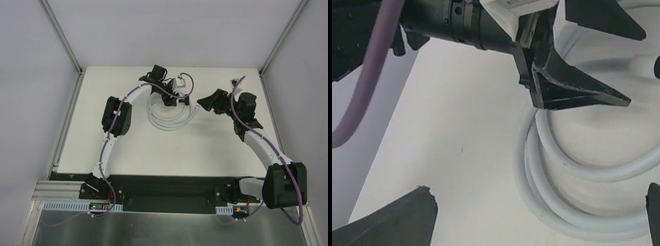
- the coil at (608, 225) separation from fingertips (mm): 230
